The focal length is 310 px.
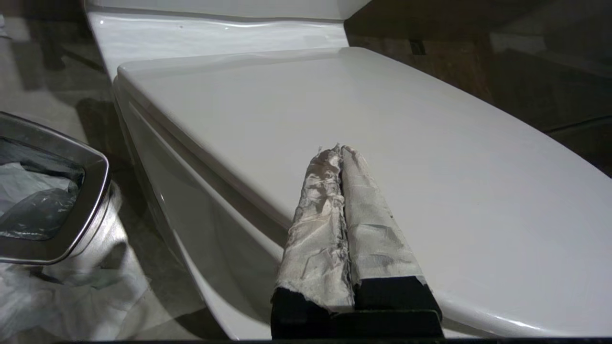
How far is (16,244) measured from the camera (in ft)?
1.341

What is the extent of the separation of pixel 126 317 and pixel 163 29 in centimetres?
61.0

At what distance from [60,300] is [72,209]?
0.306 metres

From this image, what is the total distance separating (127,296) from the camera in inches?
27.17

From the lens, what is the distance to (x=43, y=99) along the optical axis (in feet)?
2.281

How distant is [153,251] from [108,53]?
0.517 meters

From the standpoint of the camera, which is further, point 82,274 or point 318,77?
point 82,274

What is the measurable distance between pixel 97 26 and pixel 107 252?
51.9 cm

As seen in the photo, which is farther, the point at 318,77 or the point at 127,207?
the point at 127,207

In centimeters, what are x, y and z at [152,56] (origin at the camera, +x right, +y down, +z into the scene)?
(-19.4, -15.5, 39.5)

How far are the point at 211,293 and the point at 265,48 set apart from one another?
1.201 feet

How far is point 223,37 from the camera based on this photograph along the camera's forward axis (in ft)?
1.481

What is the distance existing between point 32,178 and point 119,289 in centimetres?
30.3

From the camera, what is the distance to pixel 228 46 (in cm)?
45.4

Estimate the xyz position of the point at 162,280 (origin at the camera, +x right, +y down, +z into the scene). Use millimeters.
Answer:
(-338, 247, 738)

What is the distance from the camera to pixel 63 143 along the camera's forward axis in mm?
464

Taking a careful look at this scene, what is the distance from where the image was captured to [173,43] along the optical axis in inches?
16.15

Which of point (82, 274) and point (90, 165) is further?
point (82, 274)

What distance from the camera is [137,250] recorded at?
73.2 centimetres

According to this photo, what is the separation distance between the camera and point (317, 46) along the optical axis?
1.803 ft

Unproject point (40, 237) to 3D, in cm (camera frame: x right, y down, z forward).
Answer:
(-36.1, 8.2, 42.2)
